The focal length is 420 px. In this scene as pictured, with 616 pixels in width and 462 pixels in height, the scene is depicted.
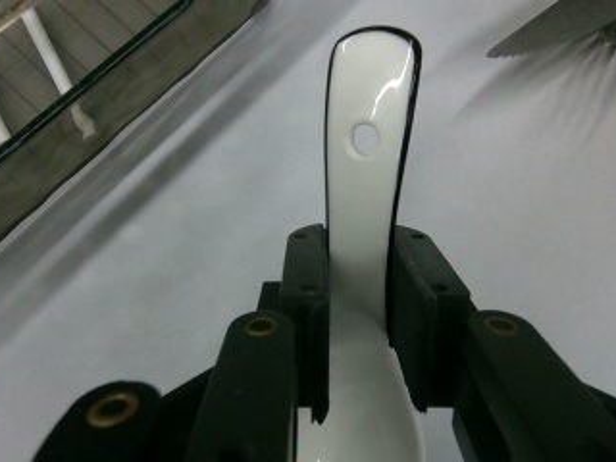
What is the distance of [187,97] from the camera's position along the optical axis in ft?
0.482

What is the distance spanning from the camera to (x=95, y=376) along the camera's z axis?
0.131 m

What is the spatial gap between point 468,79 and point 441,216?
0.055 m

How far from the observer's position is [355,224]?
0.285 ft

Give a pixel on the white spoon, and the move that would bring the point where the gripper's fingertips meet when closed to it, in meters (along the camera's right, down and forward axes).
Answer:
[370,174], offset (0.000, -0.019, -0.028)

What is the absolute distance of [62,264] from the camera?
135 mm

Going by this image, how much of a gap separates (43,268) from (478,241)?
14.6 centimetres

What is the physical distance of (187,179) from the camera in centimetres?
14.3

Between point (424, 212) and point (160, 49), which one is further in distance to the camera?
point (424, 212)

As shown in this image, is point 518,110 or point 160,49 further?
point 518,110

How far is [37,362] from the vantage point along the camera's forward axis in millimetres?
130

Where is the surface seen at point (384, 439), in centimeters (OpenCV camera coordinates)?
(1.6, 4.3, 8.6)

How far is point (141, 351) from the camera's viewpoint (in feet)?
0.438

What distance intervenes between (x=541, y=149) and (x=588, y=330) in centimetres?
6.8

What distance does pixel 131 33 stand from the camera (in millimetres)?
146

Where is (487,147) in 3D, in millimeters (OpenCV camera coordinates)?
(67, -31, 153)

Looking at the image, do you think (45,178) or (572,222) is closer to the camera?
(45,178)

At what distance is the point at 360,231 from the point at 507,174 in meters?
0.094
